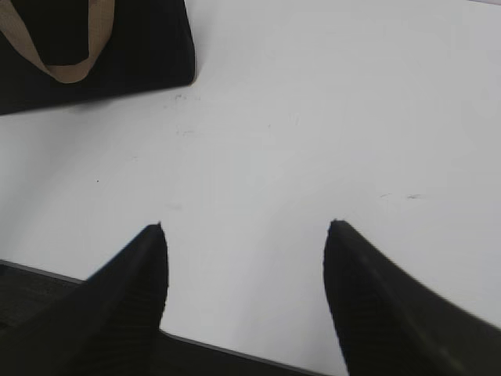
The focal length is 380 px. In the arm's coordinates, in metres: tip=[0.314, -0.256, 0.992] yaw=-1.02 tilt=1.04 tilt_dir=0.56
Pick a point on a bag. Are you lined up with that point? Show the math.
Bag: pixel (70, 72)
Spot straight below the gripper: (248, 367)
Offset right in the picture ≈ -0.187 m
Offset up in the picture ≈ 0.285 m
Picture right, in the arm's axes = (cos(yaw), sin(yaw)) = (cos(-1.02), sin(-1.02)) = (0.523, -0.852)
Picture up, in the arm's axes = (-sin(yaw), cos(yaw)) = (0.852, 0.523)
Move = offset right × picture right + offset up × picture up = -0.187 × (0.523, -0.852) + 0.285 × (0.852, 0.523) = (0.145, 0.308) m
Target = tip + move = (0.314, -0.256) + (0.145, 0.308) = (0.459, 0.052) m
Distance to move = √(0.145² + 0.308²) = 0.340 m
Lined up (within 0.02 m)? 0.340 ≥ 0.02, so no
